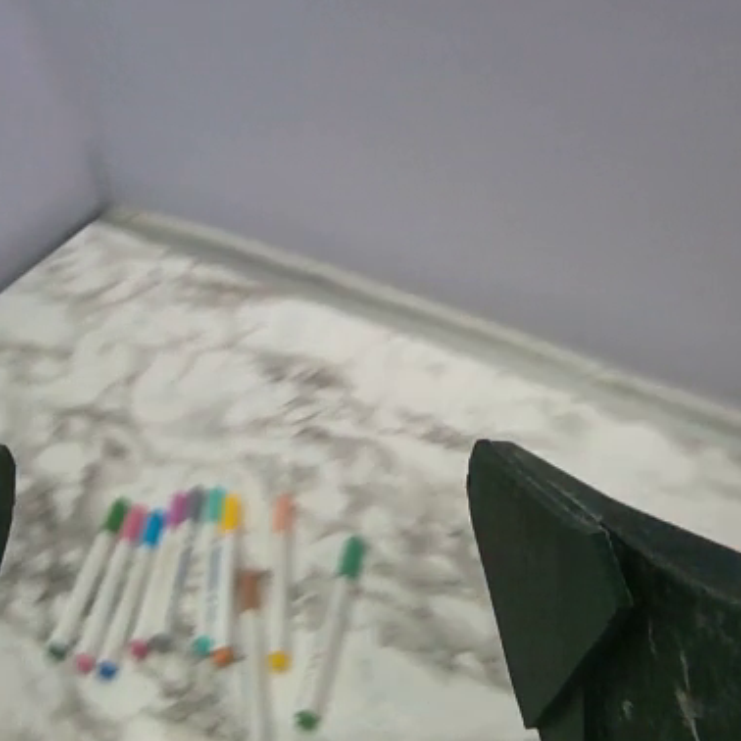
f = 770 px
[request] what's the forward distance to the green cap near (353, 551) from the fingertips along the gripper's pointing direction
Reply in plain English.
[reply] The fingertips would come level with the green cap near (353, 551) after a forward move of 0.145 metres.
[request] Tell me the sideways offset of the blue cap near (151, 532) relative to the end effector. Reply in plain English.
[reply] With respect to the gripper tips, the lateral displacement of the blue cap near (151, 532) is 0.080 metres left.
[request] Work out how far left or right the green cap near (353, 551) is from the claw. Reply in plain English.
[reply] Centering the tool tip on the green cap near (353, 551) calls for a sideways translation of 0.060 metres right.
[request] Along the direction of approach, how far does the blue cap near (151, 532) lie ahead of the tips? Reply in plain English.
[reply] Along the gripper's pointing direction, the blue cap near (151, 532) lies ahead of the fingertips by 0.178 metres.
